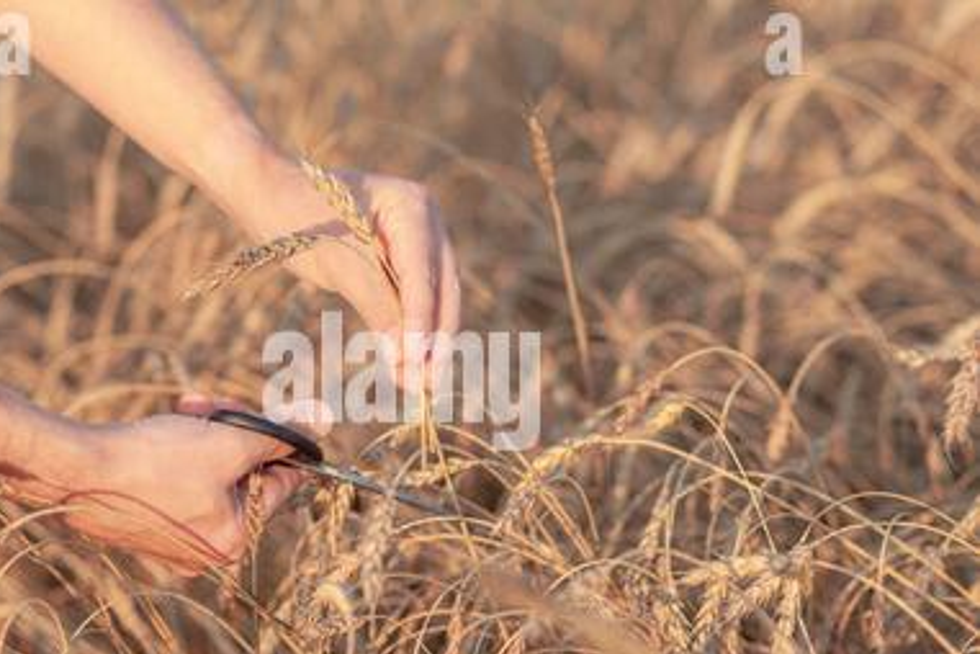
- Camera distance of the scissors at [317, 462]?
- 55.2 in
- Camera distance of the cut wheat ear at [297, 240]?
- 51.0 in
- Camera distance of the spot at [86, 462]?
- 52.7 in
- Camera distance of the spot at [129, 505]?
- 53.7 in
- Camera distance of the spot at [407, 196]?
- 55.8 in
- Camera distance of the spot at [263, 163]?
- 57.0 in
